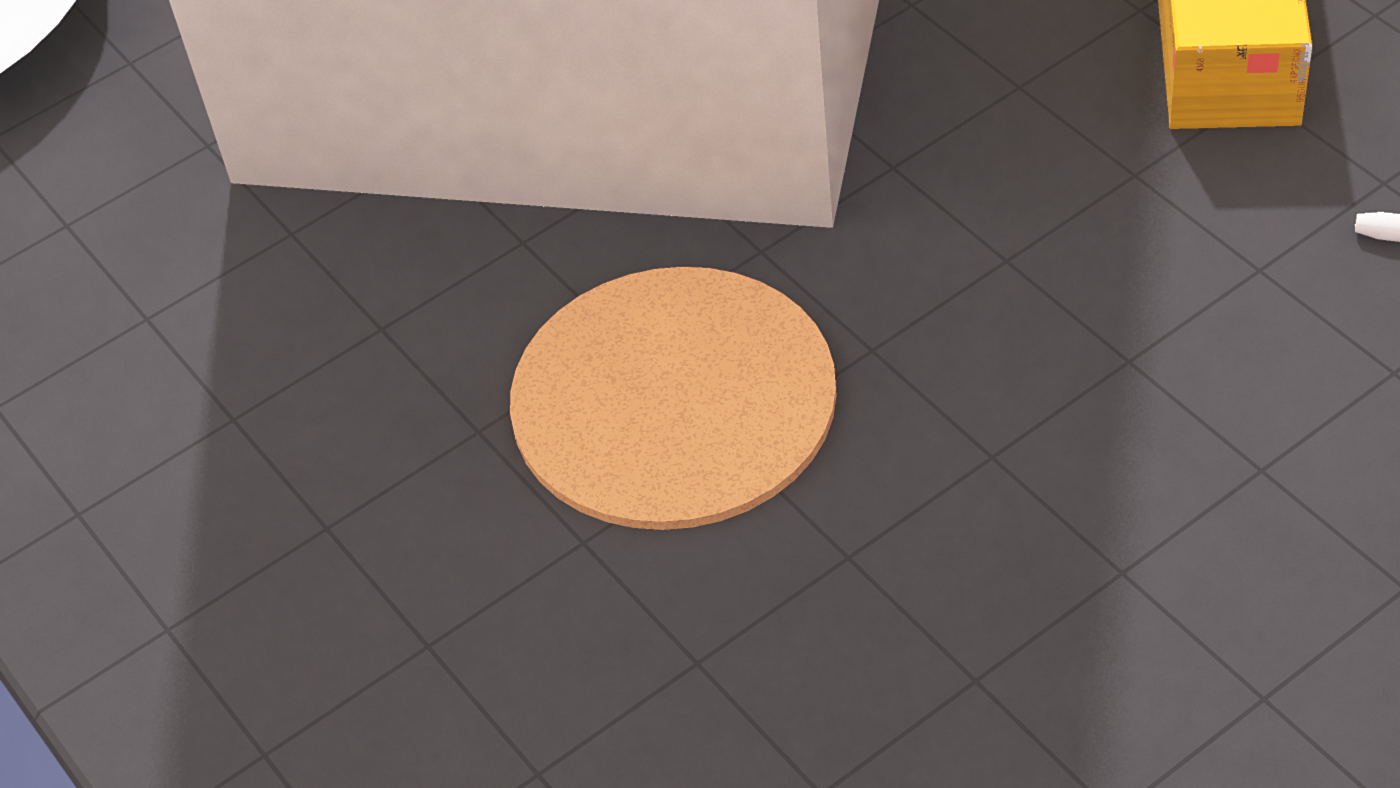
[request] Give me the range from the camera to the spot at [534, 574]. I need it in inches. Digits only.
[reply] 28
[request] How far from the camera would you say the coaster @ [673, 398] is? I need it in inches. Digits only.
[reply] 29
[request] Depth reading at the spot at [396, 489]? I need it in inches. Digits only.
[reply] 29
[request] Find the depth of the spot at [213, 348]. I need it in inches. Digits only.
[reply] 31
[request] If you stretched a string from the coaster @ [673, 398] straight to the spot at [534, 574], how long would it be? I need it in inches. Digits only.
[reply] 3
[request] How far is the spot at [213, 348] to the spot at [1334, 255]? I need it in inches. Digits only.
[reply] 14
